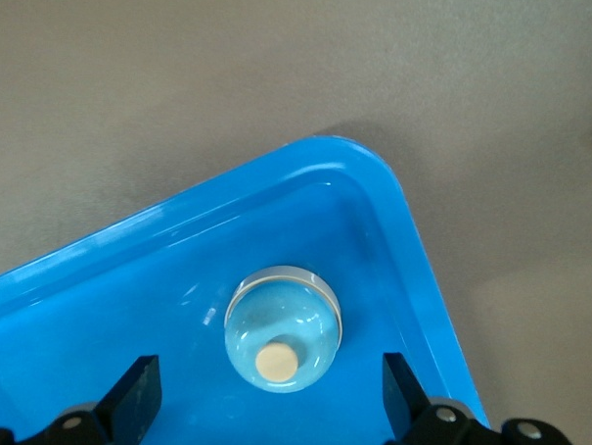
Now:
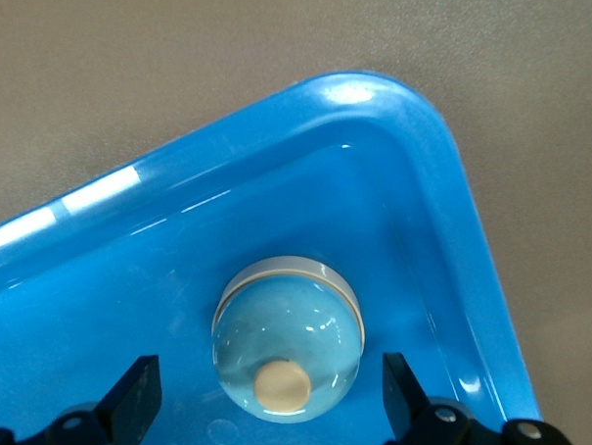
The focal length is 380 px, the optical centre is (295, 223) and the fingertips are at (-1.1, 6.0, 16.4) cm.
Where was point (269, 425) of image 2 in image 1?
[270, 395]
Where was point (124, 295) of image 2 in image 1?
[153, 297]
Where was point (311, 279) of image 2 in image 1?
[300, 283]
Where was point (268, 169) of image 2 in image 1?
[266, 200]
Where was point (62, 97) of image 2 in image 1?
[114, 146]
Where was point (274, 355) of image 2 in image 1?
[271, 339]
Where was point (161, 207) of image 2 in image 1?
[183, 232]
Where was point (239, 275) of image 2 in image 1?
[245, 281]
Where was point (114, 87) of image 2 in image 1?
[153, 138]
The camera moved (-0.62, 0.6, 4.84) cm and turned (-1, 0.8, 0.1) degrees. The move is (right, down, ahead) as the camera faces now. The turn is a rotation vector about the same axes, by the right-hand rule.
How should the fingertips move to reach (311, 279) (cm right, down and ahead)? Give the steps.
In image 1: (300, 283)
Lens distortion: small
With the camera's turn undone = (300, 283) rotated by (1, -0.8, -0.1) degrees = (295, 276)
Disparity in x = 295 - 311 = -16 px
Pixels from centre = 295 - 295 = 0 px
Depth = (focal length × move right - pixels from centre × move ahead) / disparity = (380 × (-0.62) - 0 × 4.84) / (-16) = (-235.6 - 0) / (-16) = -235.6 / (-16) = 14.7 cm
Right of the camera = (x - centre x) × depth / focal length = (311 - 295) × 14.7 / 380 = 0.6 cm
Down from the camera = (y - centre y) × depth / focal length = (279 - 223) × 14.7 / 380 = 2.2 cm
Offset = (right, down, depth) - fingertips = (0.6, 2.2, 14.7) - (-1.1, 6.0, 16.4) = (1.7, -3.8, -1.7) cm
Between the fingers? no
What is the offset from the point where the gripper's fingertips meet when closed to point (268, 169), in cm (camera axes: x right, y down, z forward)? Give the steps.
In image 1: (266, 200)
Lens distortion: small
With the camera's turn undone = (266, 200) rotated by (1, -0.8, -0.1) degrees = (261, 193)
Disparity in y = 193 - 169 = 24 px
Pixels from centre = 193 - 223 = -30 px
Depth = (focal length × move down - pixels from centre × move ahead) / disparity = (380 × 0.6 - (-30) × 4.84) / 24 = (228 - (-145.2)) / 24 = 373.2 / 24 = 15.5 cm
Right of the camera = (x - centre x) × depth / focal length = (268 - 295) × 15.5 / 380 = -1.1 cm
Down from the camera = (y - centre y) × depth / focal length = (169 - 223) × 15.5 / 380 = -2.2 cm
Offset = (right, down, depth) - fingertips = (-1.1, -2.2, 15.5) - (-1.1, 6.0, 16.4) = (0.0, -8.2, -0.9) cm
Between the fingers? no
